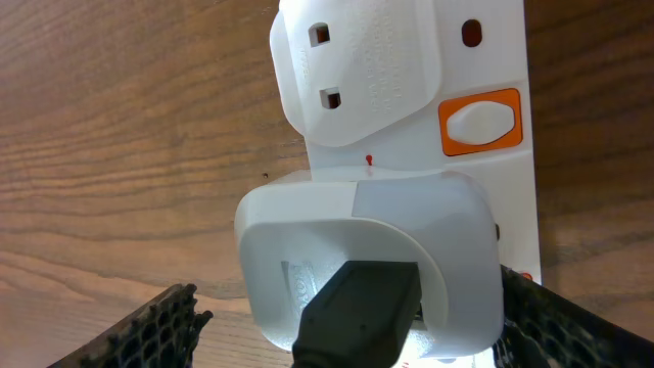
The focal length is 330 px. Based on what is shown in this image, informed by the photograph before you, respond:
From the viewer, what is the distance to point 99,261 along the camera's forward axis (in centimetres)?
21.2

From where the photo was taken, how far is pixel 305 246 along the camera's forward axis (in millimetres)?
78

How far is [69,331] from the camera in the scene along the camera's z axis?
0.252 metres

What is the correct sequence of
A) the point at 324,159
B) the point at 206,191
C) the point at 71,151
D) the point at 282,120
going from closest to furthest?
the point at 324,159, the point at 282,120, the point at 206,191, the point at 71,151

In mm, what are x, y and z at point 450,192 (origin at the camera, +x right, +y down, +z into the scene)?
(28, 2, 72)

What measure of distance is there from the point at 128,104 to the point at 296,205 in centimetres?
13.5

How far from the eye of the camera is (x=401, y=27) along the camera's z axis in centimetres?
8.6

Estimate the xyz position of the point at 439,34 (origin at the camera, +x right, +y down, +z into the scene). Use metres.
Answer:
(0.030, -0.038, 0.085)

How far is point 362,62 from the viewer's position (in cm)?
9.2

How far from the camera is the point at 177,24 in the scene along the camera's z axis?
14.3 cm

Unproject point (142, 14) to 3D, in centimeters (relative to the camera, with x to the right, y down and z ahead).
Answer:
(-8.2, -7.6, 14.9)

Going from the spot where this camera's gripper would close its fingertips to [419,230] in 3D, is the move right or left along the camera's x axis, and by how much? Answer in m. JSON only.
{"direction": "right", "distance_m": 0.020}

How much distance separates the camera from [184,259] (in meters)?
0.180

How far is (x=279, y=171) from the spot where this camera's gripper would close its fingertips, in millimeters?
65

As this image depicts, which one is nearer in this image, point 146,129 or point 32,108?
point 146,129

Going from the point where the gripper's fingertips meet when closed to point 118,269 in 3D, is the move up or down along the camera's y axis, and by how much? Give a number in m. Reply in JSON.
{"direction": "down", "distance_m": 0.020}

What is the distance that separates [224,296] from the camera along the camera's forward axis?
176mm

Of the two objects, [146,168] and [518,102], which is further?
[146,168]

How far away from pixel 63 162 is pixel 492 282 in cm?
23.6

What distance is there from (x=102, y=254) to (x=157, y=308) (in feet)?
0.542

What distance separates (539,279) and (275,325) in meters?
0.079

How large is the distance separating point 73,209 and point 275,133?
161 millimetres

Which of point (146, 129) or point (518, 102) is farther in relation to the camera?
point (146, 129)

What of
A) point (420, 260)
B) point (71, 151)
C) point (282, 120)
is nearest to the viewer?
point (420, 260)

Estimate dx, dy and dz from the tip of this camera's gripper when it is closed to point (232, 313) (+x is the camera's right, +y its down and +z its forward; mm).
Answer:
(-49, 35, 82)

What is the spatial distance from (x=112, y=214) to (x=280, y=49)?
16.0cm

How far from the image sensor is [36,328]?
27.2 centimetres
